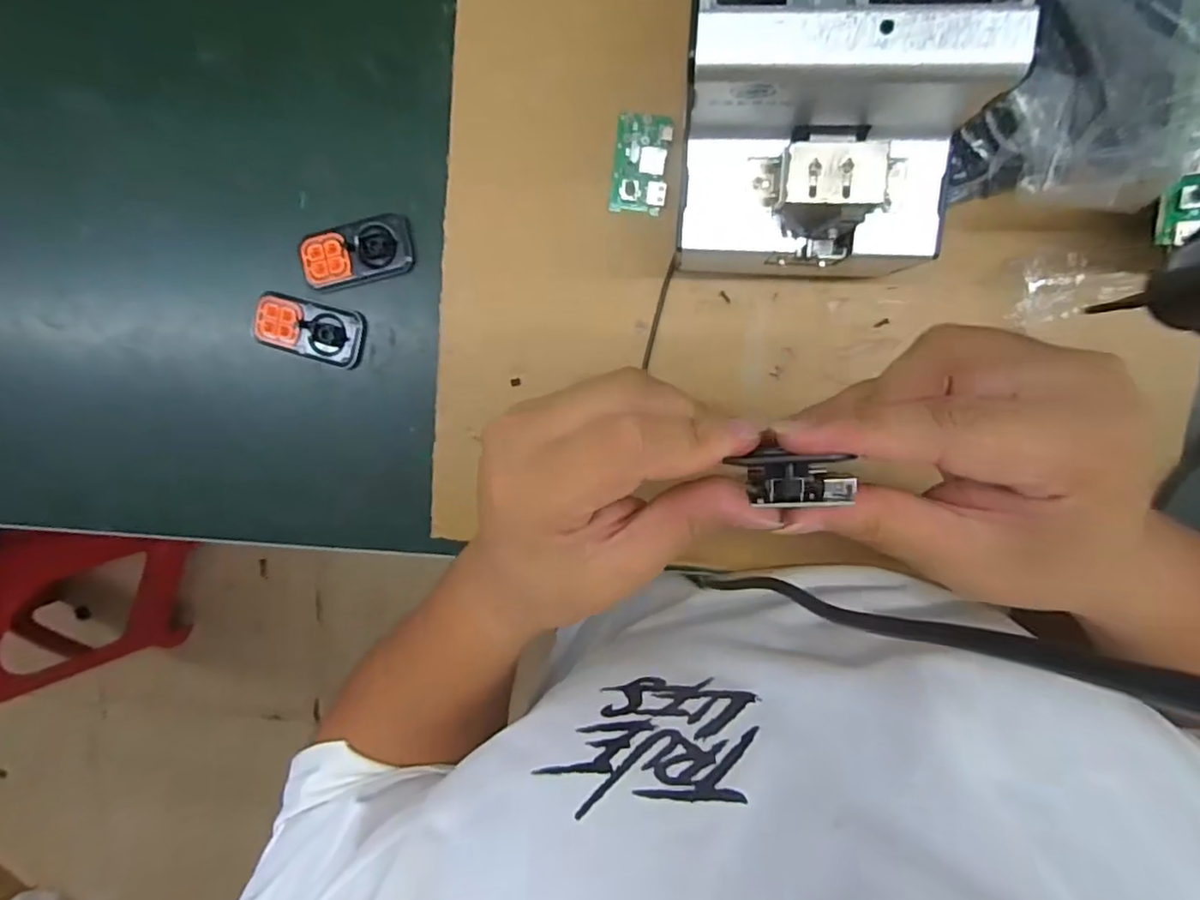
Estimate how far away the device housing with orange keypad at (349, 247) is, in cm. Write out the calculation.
Edges: (301, 264), (412, 240)
True size ≈ 7.5 cm
Size in the image = √((412 - 301)² + (264 - 240)²) = 114 px
Focal length ≈ 620 px
Distance from the camera = focal length × true size / size in the image = 620 × 7.5 / 114 = 40.8 cm
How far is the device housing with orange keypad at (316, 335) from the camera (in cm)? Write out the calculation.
Edges: (253, 315), (363, 344)
True size ≈ 7.6 cm
Size in the image = √((363 - 253)² + (344 - 315)²) = 114 px
Distance from the camera = focal length × true size / size in the image = 620 × 7.6 / 114 = 41.3 cm
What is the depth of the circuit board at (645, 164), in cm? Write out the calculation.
Edges: (646, 114), (636, 213)
True size ≈ 5.9 cm
Size in the image = √((646 - 636)² + (213 - 114)²) = 100 px
Distance from the camera = focal length × true size / size in the image = 620 × 5.9 / 100 = 36.6 cm
